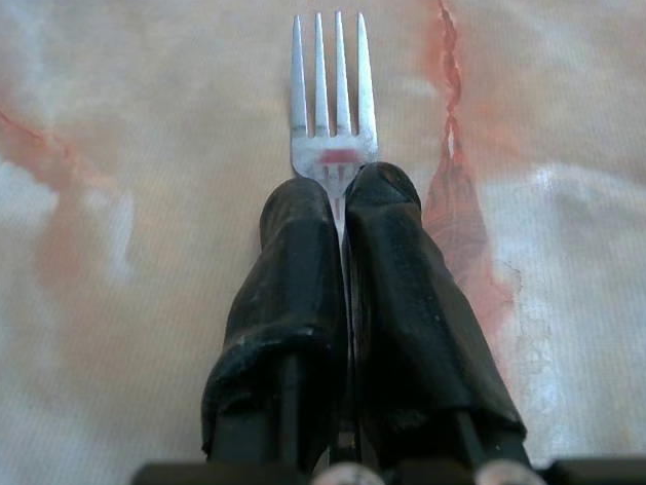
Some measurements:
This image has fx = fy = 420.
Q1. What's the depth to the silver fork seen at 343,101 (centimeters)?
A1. Somewhere near 12.1 centimeters.

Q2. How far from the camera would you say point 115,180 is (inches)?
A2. Close to 4.4 inches.

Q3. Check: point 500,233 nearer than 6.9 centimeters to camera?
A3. No.

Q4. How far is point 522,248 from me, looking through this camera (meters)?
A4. Close to 0.100 meters.

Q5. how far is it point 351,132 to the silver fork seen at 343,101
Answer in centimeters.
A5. About 1.0 centimeters apart.

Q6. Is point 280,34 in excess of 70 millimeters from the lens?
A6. Yes.

